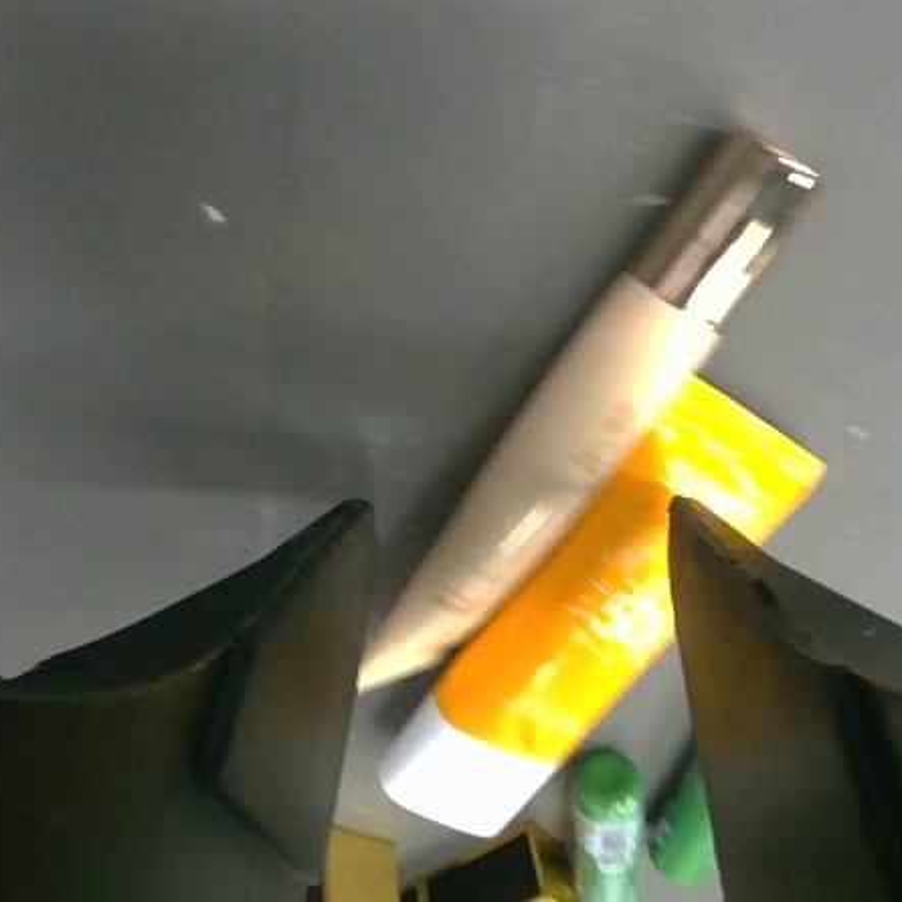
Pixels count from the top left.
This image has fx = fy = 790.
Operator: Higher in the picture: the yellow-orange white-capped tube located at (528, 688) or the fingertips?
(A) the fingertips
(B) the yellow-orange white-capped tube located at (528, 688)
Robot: (A) the fingertips
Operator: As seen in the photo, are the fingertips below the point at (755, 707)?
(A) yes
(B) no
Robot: (B) no
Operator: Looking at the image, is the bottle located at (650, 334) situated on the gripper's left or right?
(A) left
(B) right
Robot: (B) right
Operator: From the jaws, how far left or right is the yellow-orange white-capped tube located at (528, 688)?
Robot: 0.1 inches right
